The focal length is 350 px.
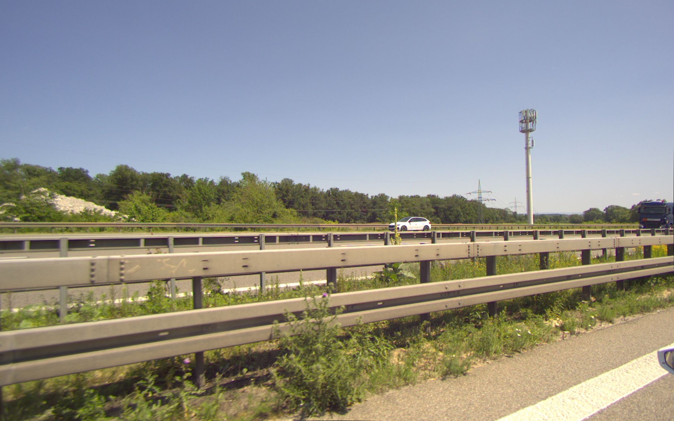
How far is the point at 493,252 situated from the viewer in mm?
4762

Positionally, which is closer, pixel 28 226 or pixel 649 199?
pixel 28 226

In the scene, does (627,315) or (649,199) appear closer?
(627,315)

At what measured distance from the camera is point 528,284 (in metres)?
4.83

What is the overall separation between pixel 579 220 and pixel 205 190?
66724 mm

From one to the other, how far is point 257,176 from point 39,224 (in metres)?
34.8

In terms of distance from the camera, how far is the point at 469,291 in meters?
4.23

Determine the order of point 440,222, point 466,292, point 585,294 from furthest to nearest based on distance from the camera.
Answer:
point 440,222 → point 585,294 → point 466,292

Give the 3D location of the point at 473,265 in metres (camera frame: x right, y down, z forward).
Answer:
(2.81, 1.05, 7.23)

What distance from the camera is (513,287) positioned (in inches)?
183

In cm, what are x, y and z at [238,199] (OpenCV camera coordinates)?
(-1682, -209, 5724)

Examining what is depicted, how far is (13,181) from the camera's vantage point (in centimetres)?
2736

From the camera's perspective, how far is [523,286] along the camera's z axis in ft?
15.3

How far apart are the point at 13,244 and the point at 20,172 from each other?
3155 cm

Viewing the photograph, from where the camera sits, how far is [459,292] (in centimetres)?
417

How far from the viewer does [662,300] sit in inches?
239

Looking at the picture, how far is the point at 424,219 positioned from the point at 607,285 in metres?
26.4

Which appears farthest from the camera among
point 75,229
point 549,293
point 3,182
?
point 3,182

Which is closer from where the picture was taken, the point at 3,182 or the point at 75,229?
the point at 75,229

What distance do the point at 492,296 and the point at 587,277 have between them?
8.01 ft

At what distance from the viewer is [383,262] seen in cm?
380

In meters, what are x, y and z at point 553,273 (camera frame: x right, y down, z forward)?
(3.17, 0.86, 5.11)

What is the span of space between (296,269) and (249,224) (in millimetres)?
27137
